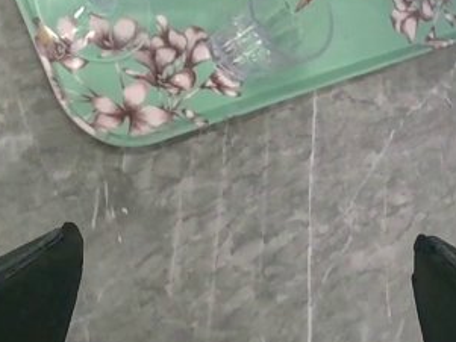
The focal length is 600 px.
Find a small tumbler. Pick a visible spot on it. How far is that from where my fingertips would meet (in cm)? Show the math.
Where the fingertips would meet: at (245, 245), depth ≈ 14.9 cm
Small tumbler: at (265, 35), depth ≈ 44.0 cm
Forward = object depth - fingertip depth = 44.0 - 14.9 = 29.1 cm
Right of the fingertips ≈ 0.3 cm
Down from the fingertips ≈ -12.1 cm
Straight-line distance = sqrt(forward^2 + right^2 + down^2) = sqrt(29.1^2 + 0.3^2 + (-12.1)^2) = 31.5 cm
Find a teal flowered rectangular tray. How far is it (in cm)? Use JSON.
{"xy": [155, 96], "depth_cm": 38.5}
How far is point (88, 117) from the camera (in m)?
0.36
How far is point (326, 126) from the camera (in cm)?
46.4
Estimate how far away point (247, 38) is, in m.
0.43
